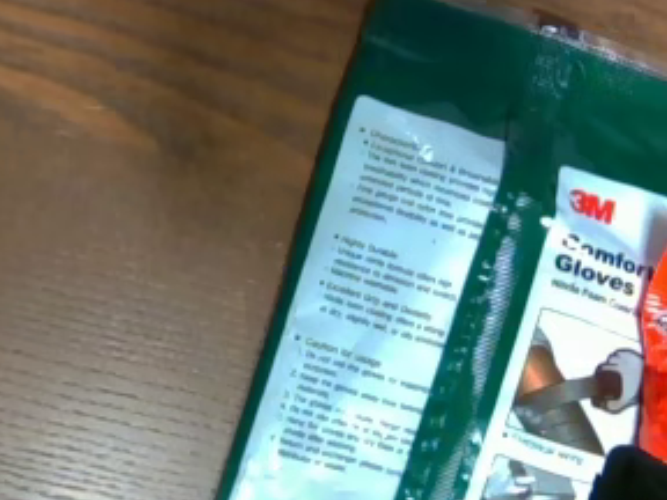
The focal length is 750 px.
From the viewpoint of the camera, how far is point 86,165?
0.238 m

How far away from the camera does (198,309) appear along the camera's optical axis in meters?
0.243

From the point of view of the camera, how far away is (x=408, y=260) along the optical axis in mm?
241

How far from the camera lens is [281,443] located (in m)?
0.238

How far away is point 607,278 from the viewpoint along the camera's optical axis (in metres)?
0.247

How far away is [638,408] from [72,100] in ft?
0.669

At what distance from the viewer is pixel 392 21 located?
0.821 feet

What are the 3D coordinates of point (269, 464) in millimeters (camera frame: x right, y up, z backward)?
(-21, -67, -238)

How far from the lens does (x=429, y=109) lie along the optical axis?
0.248 meters

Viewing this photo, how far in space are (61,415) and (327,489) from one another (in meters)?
0.088

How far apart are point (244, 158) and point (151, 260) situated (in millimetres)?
45

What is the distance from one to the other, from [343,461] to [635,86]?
159 millimetres

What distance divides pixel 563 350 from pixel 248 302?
0.100 m

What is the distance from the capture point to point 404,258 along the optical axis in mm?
241

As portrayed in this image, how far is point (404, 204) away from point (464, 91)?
44mm

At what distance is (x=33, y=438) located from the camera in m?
0.236

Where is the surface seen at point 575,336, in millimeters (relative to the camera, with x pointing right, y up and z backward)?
(75, -27, -244)

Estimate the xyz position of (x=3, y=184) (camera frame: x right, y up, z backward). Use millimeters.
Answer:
(-107, 21, -234)
